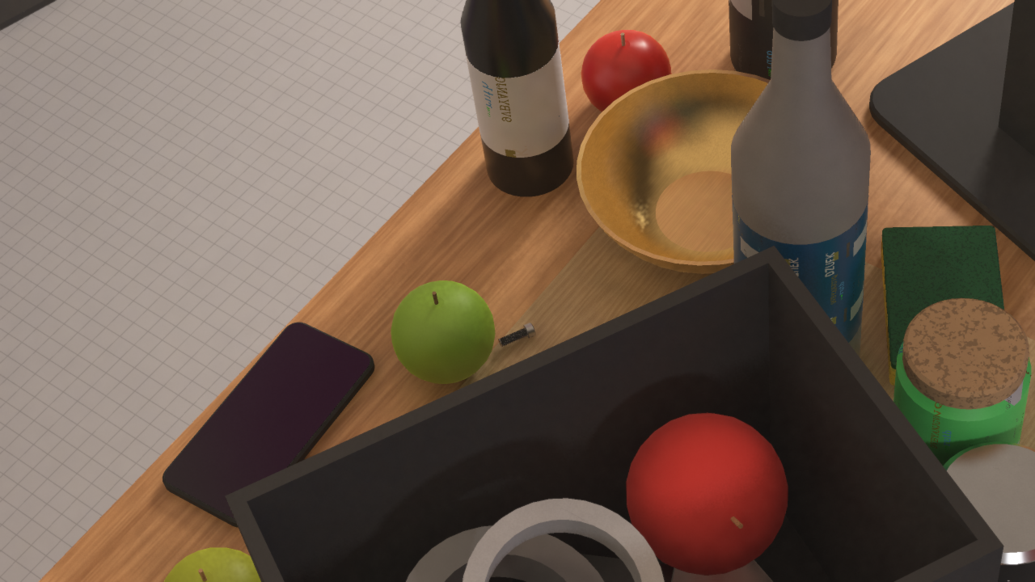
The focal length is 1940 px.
depth of the bottle seen at column 805, row 169
A: 0.54 meters
B: 1.03 meters
B: 1.03 meters
Which is the far one, the phone seen at column 269, row 417 or the point at column 358, row 577?
A: the phone seen at column 269, row 417
B: the point at column 358, row 577
A: the phone seen at column 269, row 417
Give the depth of the bowl seen at column 669, row 167 relative to the camera.
A: 3.06 meters
B: 1.31 meters
C: 2.00 meters
D: 0.85 meters
B: 1.31 meters
Estimate the distance between the camera and the point at column 854, row 263.
A: 0.12 meters
B: 0.25 meters
C: 1.10 meters
D: 0.53 meters
C: 1.10 meters
Camera-to-bolt seen at column 518, row 335 range?
A: 1.88 meters
B: 1.23 meters
B: 1.23 meters
the depth at the point at column 305, row 171?
A: 2.54 meters
B: 4.82 meters
A: 2.54 meters
i need the depth for the point at column 825, row 162
A: 1.03 meters
B: 1.77 meters
A: 1.03 meters
which one is more distant the point at column 294, row 295 or the point at column 956, row 47
A: the point at column 956, row 47
B: the point at column 294, row 295
B: the point at column 294, row 295
